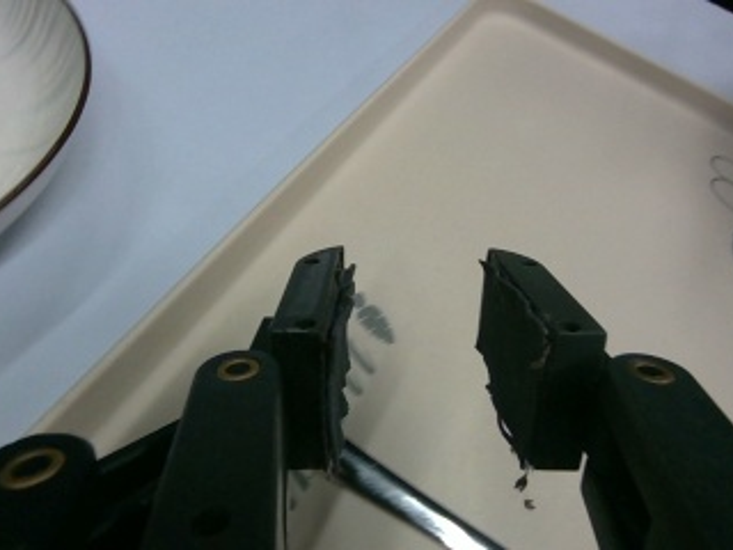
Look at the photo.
Point (342, 37) has a depth from the camera of 9.9 inches.
Of point (207, 21) and point (46, 457), the one farther from the camera is point (207, 21).
The depth of point (154, 255) exceeds that of point (582, 395) by 3.1 inches.
The range from the camera to point (349, 111) is 8.6 inches.
The camera depth at point (612, 448) is 2.7 inches.
The vector from point (349, 111) to point (342, 37) has a length of 2.3 inches.
